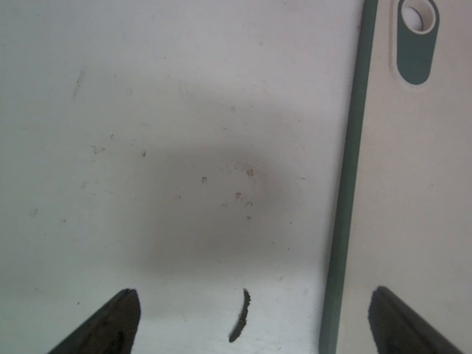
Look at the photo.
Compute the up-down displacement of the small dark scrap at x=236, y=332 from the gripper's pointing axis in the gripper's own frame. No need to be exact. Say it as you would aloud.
Down by five centimetres.
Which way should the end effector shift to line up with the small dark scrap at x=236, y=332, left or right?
Left.
